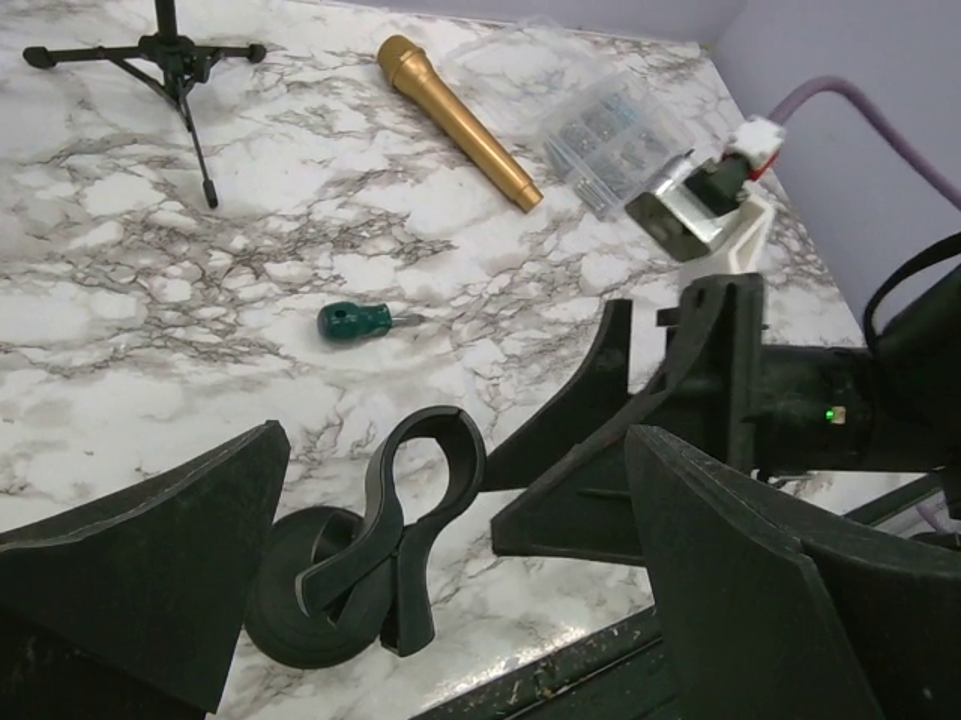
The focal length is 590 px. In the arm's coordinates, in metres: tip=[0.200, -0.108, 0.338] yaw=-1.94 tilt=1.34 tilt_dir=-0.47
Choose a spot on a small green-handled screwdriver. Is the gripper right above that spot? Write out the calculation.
Small green-handled screwdriver: at (341, 321)
Where the gripper would land: (378, 512)
Gap right in the picture ≈ 0.001 m
Gap up in the picture ≈ 0.193 m
Picture right, in the arm's axes = (cos(yaw), sin(yaw)) = (cos(-1.94), sin(-1.94)) = (-0.361, -0.933)
Picture up, in the arm's axes = (-sin(yaw), cos(yaw)) = (0.933, -0.361)
Move = gap right × picture right + gap up × picture up = 0.001 × (-0.361, -0.933) + 0.193 × (0.933, -0.361) = (0.180, -0.071) m
Goal = tip + move = (0.200, -0.108) + (0.180, -0.071) = (0.380, -0.179) m
Distance to move = √(0.180² + (-0.071)²) = 0.193 m
Lined up (within 0.02 m)? 0.193 ≥ 0.02, so no
